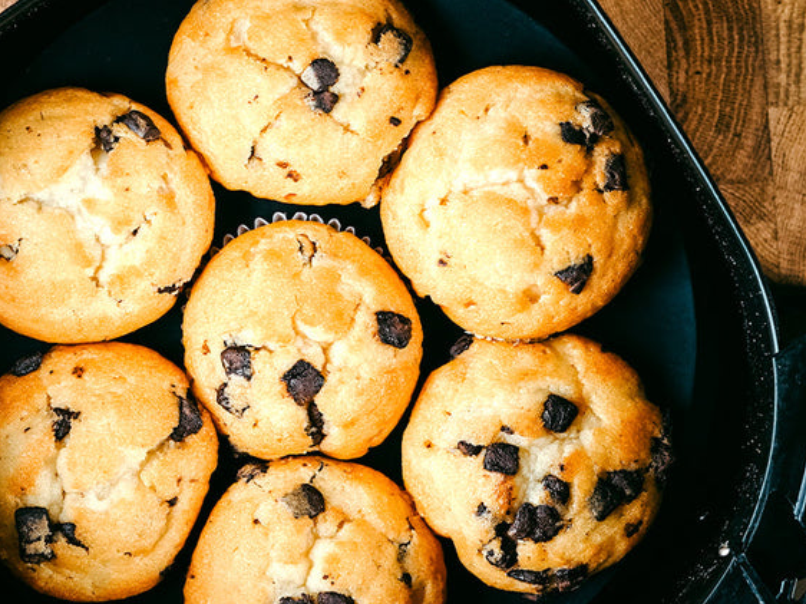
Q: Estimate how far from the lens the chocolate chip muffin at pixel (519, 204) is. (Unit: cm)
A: 29.5 centimeters.
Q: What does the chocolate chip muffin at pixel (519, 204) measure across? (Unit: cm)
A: 7.0 centimeters.
